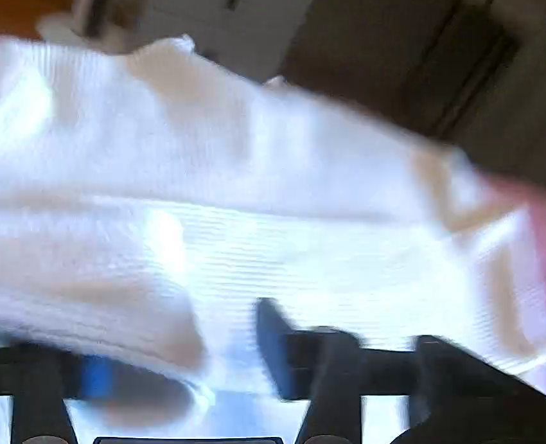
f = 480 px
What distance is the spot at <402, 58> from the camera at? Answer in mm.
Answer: 1705 millimeters
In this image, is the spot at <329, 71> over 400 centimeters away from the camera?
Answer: Nope
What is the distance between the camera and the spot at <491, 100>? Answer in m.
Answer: 1.42 meters
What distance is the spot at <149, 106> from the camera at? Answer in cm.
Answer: 24 centimeters
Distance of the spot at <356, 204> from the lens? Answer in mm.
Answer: 256 millimeters
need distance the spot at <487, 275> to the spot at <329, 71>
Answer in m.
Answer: 1.54 meters
